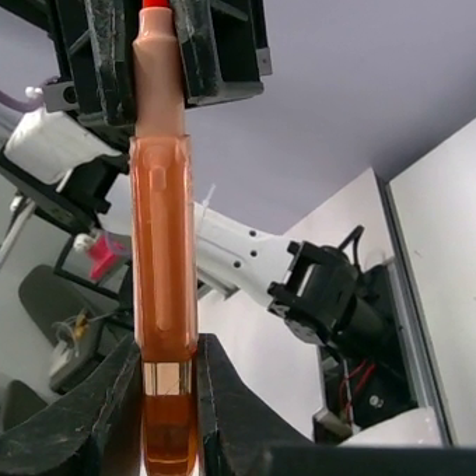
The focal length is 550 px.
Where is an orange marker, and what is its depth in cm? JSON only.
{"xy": [167, 332], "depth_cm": 11.7}
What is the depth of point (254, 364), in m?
0.779
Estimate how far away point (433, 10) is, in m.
0.643
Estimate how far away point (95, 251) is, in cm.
158.9
